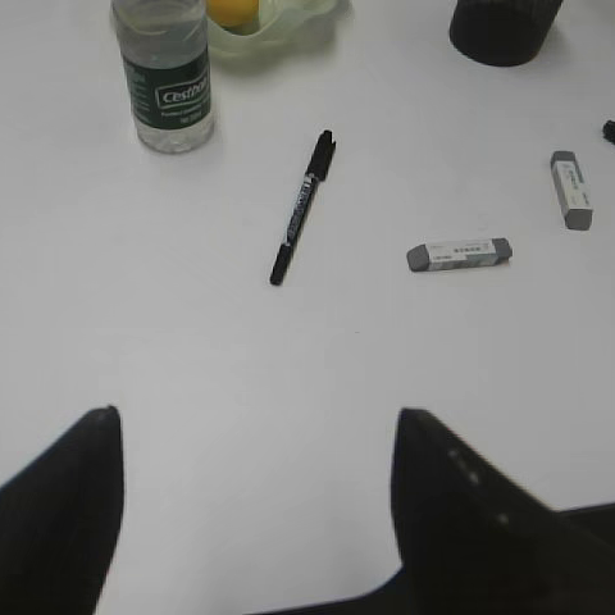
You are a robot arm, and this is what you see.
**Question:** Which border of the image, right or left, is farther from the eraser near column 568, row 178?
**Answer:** Left

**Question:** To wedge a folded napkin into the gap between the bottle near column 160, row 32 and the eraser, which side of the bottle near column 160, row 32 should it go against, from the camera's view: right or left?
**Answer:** Right

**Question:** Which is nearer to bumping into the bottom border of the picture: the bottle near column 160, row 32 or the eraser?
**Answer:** The eraser

